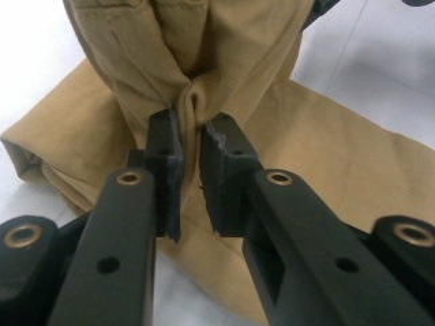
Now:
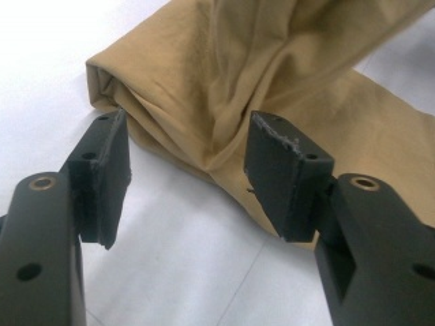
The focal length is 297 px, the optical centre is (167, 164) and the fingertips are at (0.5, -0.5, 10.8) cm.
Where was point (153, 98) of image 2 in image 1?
[76, 174]
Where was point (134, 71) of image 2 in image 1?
[51, 144]
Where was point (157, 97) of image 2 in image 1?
[81, 171]
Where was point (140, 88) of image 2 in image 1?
[60, 163]
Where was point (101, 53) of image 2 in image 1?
[14, 127]
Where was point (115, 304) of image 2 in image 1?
out of view
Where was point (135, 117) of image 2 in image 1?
[64, 193]
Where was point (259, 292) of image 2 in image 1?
out of view
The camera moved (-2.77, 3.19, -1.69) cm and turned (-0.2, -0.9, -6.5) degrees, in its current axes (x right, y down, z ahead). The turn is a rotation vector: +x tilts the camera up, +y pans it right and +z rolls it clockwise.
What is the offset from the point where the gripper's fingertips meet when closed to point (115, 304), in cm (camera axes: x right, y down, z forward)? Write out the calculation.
Same point in image 1: out of view, so can't triangulate
Depth: about 12.7 cm
Right of the camera = (x - centre x) * depth / focal length = (115 - 167) * 12.7 / 297 = -2.2 cm
Down from the camera = (y - centre y) * depth / focal length = (304 - 164) * 12.7 / 297 = 6.0 cm
From the fingertips = (right, down, depth) - fingertips = (-2.2, 6.0, 12.7) - (0.5, -0.5, 10.8) = (-2.7, 6.5, 1.9) cm
Between the fingers? no
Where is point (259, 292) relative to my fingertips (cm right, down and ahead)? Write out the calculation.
Same point in image 1: out of view, so can't triangulate
Depth: about 13.9 cm
Right of the camera = (x - centre x) * depth / focal length = (259 - 167) * 13.9 / 297 = 4.3 cm
Down from the camera = (y - centre y) * depth / focal length = (292 - 164) * 13.9 / 297 = 6.0 cm
From the fingertips = (right, down, depth) - fingertips = (4.3, 6.0, 13.9) - (0.5, -0.5, 10.8) = (3.8, 6.5, 3.1) cm
Between the fingers? no
